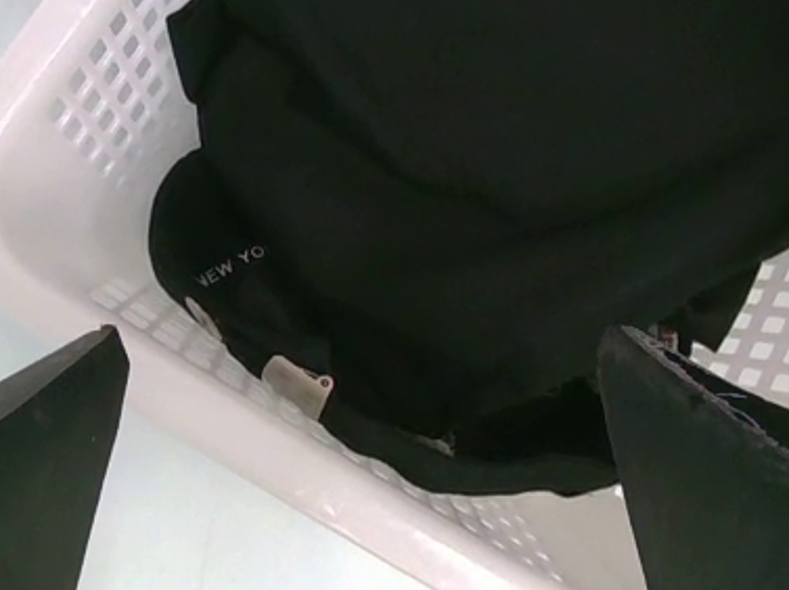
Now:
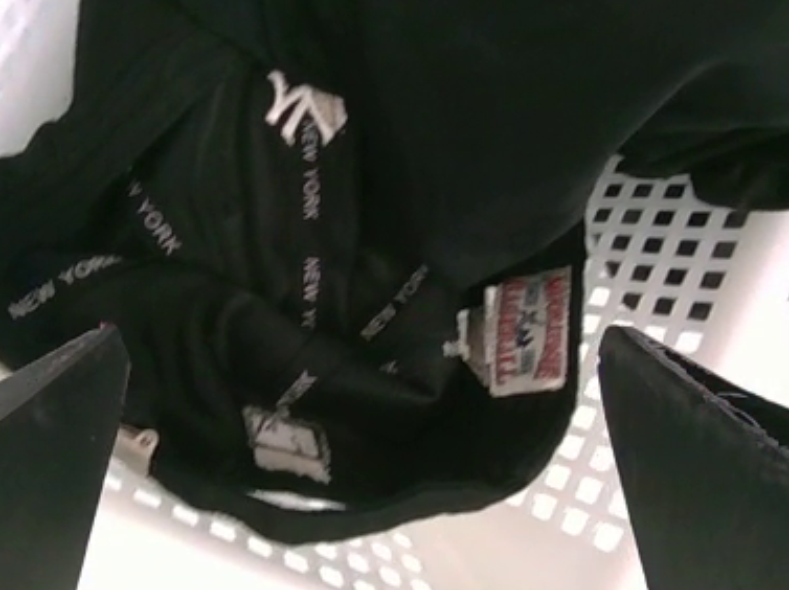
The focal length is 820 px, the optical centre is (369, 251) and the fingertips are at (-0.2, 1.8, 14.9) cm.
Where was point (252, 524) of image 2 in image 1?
[401, 471]
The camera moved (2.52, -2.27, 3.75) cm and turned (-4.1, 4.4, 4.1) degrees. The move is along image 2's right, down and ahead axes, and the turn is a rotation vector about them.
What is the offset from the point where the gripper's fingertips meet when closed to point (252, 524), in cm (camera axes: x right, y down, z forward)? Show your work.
Same point in image 1: (401, 471)
Lens distortion: small
Without the rotation = (401, 471) rotated by (4.1, -4.4, -4.1) degrees = (351, 409)
Disparity in y = 409 - 524 = -115 px
Pixels from centre = 409 - 251 = 158 px
Depth = (focal length × move down - pixels from centre × move ahead) / disparity = (820 × (-2.27) - 158 × 3.75) / (-115) = (-1861.4 - 592.5) / (-115) = -2453.9 / (-115) = 21.3 cm
Right of the camera = (x - centre x) × depth / focal length = (252 - 369) × 21.3 / 820 = -3.0 cm
Down from the camera = (y - centre y) × depth / focal length = (524 - 251) × 21.3 / 820 = 7.1 cm
From the fingertips = (right, down, depth) - fingertips = (-3.0, 7.1, 21.3) - (-0.2, 1.8, 14.9) = (-2.8, 5.3, 6.4) cm
Would the fingertips close on that exact spot? no
